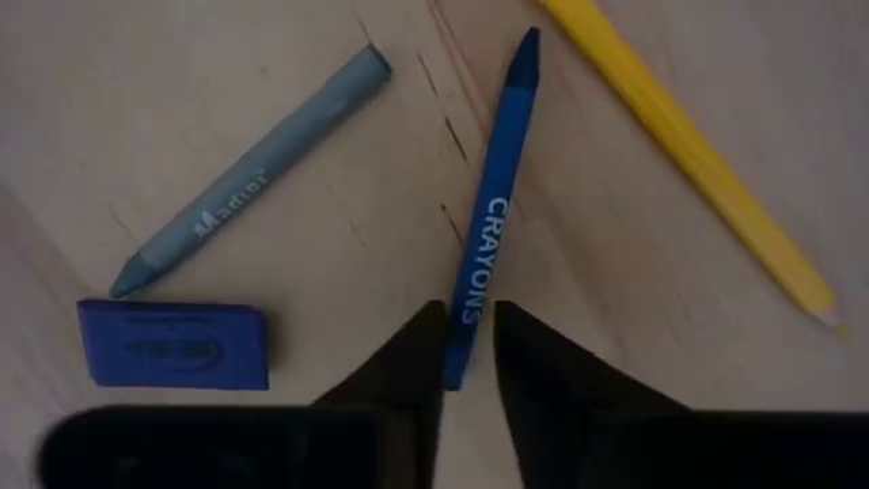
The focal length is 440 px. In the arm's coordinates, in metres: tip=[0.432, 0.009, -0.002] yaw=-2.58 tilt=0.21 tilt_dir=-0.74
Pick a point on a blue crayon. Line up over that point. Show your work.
Blue crayon: pixel (485, 243)
Going straight down, the gripper lands at: (477, 325)
Gap right in the picture: about 0.001 m
Gap up in the picture: about 0.021 m
Picture right, in the arm's axes = (cos(yaw), sin(yaw)) = (cos(-2.58), sin(-2.58)) = (-0.846, -0.533)
Picture up, in the arm's axes = (-sin(yaw), cos(yaw)) = (0.533, -0.846)
Move = gap right * picture right + gap up * picture up = 0.001 * (-0.846, -0.533) + 0.021 * (0.533, -0.846) = (0.010, -0.018) m
Goal = tip + move = (0.432, 0.009) + (0.010, -0.018) = (0.442, -0.009) m
Length of the move = sqrt(0.010^2 + (-0.018)^2) = 0.021 m
Lined up before moving (within 0.02 m)? 0.021 >= 0.02, so no
